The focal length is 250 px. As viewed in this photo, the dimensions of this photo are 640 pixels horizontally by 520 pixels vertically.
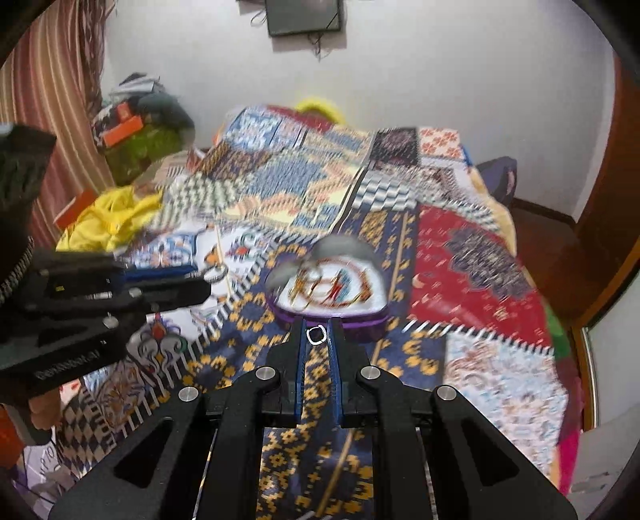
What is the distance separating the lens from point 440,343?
16.0 centimetres

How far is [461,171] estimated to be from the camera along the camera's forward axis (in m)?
0.522

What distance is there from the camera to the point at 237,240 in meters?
0.286

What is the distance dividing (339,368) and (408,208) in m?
0.263

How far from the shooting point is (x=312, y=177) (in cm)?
36.1

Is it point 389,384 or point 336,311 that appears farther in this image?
point 336,311

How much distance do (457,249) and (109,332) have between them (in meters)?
0.290

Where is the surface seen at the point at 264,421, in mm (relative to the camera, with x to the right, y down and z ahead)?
(-15, 49, 64)

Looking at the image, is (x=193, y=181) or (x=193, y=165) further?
(x=193, y=165)

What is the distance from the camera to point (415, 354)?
15.9cm

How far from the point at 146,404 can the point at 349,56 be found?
4.917 ft

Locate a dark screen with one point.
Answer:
(305, 15)

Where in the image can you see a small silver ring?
(315, 334)

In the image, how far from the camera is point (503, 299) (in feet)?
0.589

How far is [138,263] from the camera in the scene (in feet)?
0.721

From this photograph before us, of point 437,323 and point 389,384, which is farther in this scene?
point 437,323

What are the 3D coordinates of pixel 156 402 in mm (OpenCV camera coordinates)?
(-114, 101, 134)

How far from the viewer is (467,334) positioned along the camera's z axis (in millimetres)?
160

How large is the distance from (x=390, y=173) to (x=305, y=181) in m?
0.289
